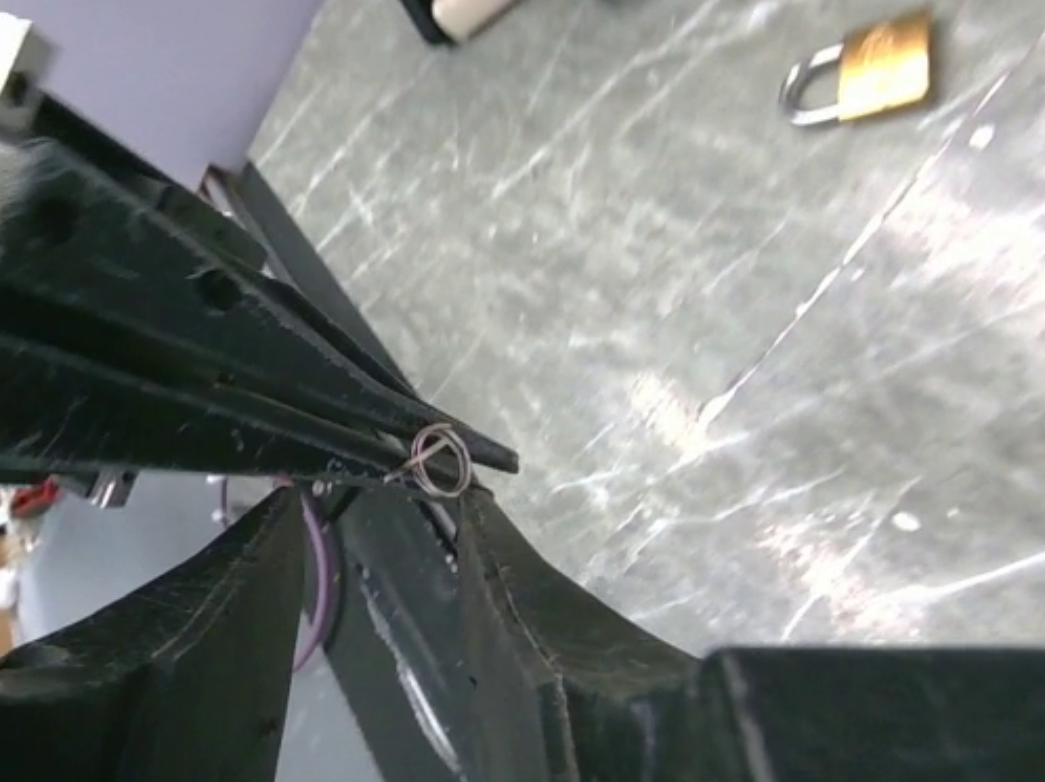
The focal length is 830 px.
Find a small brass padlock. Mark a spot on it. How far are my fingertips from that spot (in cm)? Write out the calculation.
Where the fingertips would meet: at (380, 502), depth ~ 14.9 cm
Small brass padlock: at (882, 59), depth ~ 31.7 cm
Ahead = object depth - fingertip depth = 31.7 - 14.9 = 16.8 cm
Right of the fingertips ~ 18.9 cm
Down from the fingertips ~ -15.1 cm
Total distance = sqrt(ahead**2 + right**2 + down**2) = sqrt(16.8**2 + 18.9**2 + (-15.1)**2) = 29.5 cm
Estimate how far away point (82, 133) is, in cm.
16.4
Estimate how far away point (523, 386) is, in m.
0.441
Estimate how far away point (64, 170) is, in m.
0.126
